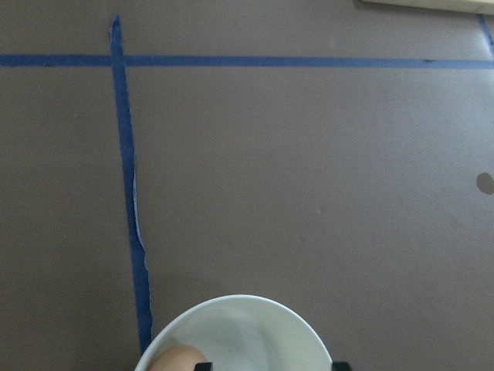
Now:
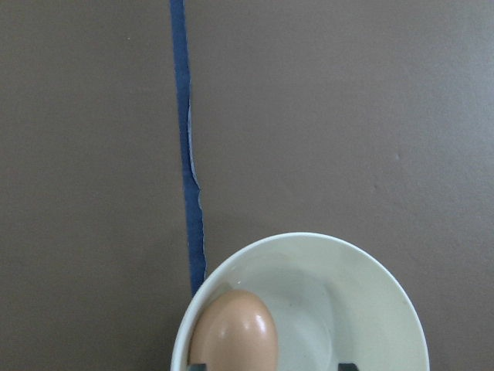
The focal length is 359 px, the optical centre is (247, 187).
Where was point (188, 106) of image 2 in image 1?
[134, 175]
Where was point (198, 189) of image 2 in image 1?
[144, 252]
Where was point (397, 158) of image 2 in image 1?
[319, 212]
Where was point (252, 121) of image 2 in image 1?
[192, 186]
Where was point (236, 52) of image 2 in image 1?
[177, 124]
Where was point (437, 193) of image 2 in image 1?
[353, 241]
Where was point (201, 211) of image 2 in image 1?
[147, 272]
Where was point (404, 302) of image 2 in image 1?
[320, 346]
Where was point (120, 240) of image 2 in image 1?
[72, 305]
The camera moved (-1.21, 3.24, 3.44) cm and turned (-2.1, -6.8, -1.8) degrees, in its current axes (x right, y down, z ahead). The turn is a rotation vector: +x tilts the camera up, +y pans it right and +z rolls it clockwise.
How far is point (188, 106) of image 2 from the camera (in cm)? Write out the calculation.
In image 1: (134, 175)
Lens distortion: small
Without the rotation = (134, 175) rotated by (2.1, 6.8, 1.8) degrees = (180, 160)
Parallax in y = 160 − 106 = 54 px
Pixels from centre = 160 − 187 = -27 px
Depth = (focal length × move down − pixels from centre × move ahead) ÷ parallax = (359 × 3.24 − (-27) × 3.44) ÷ 54 = (1163.16 − (-92.88)) ÷ 54 = 1256.04 ÷ 54 = 23.3 cm
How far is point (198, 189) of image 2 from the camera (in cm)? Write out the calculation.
In image 1: (144, 252)
Lens distortion: small
Without the rotation = (144, 252) rotated by (2.1, 6.8, 1.8) degrees = (188, 234)
Parallax in y = 234 − 189 = 45 px
Pixels from centre = 234 − 187 = 47 px
Depth = (focal length × move down − pixels from centre × move ahead) ÷ parallax = (359 × 3.24 − 47 × 3.44) ÷ 45 = (1163.16 − 161.68) ÷ 45 = 1001.48 ÷ 45 = 22.3 cm
